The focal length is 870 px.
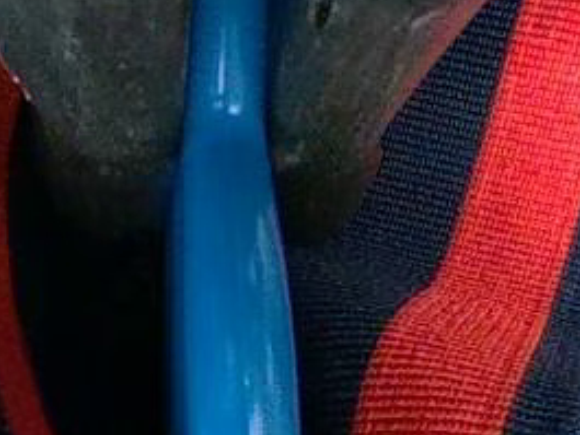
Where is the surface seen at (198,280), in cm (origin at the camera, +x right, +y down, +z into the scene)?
(-0.7, 0.5, 6.9)

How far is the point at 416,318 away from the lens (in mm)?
92

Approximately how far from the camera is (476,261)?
9.8cm

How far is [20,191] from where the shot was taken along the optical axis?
0.078 meters

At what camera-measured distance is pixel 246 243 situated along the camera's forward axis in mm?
69

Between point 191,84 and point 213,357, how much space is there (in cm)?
2.2

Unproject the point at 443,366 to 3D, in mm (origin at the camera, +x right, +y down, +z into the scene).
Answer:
(15, 15, 87)

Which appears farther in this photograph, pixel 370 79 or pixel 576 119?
pixel 576 119

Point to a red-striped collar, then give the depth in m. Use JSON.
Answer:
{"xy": [513, 324], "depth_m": 0.092}

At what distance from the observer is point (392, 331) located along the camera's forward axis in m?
0.090

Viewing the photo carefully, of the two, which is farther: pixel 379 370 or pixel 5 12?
pixel 379 370

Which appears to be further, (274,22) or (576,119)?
(576,119)

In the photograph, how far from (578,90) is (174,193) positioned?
0.174ft

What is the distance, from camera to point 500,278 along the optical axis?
0.096m

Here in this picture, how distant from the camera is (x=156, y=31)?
0.065 meters

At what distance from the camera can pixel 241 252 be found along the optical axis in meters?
0.069
